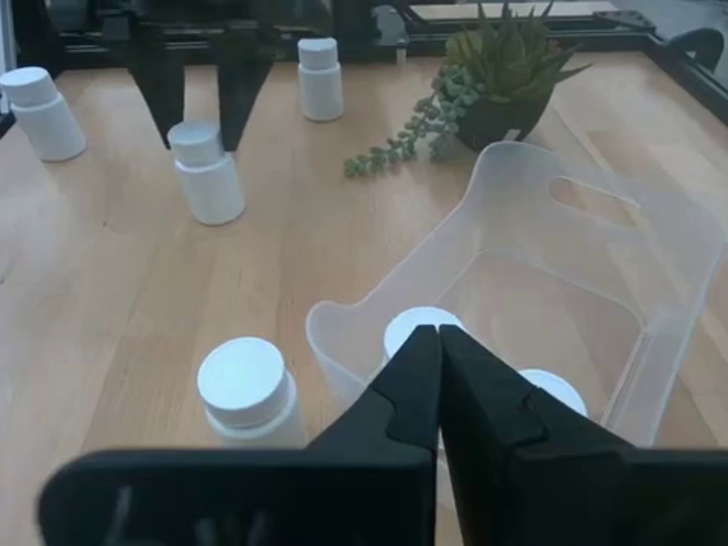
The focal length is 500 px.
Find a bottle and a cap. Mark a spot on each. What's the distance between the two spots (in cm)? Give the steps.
Bottle: pixel (203, 161), depth ≈ 34.2 cm
Cap: pixel (244, 376), depth ≈ 20.4 cm
Difference across the image ≈ 13.9 cm
Depth difference = 34.2 − 20.4 = 13.8 cm
Total distance = √(difference across the image² + depth difference²) = √(13.9² + 13.8²) = 19.6 cm
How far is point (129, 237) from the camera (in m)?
0.367
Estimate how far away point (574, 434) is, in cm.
6.2
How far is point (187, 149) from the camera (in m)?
0.334
